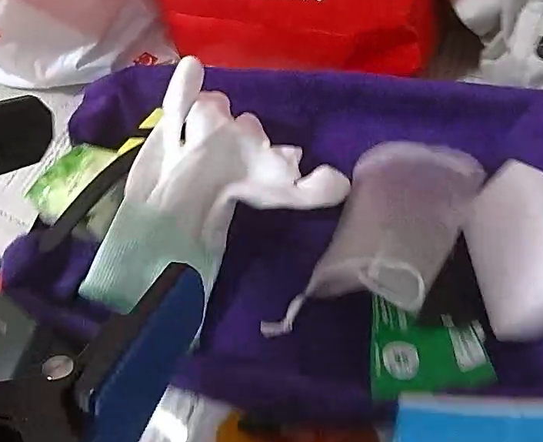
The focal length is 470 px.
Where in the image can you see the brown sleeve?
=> I can't see the brown sleeve here.
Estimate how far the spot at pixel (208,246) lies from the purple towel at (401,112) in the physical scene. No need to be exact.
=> ~16 centimeters
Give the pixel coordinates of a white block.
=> (528,251)
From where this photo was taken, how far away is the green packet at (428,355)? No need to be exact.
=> The green packet at (428,355) sits about 20 centimeters away.
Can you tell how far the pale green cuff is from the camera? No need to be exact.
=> About 25 centimeters from the camera.
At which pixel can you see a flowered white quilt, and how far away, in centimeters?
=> I don't see the flowered white quilt anywhere in the frame.
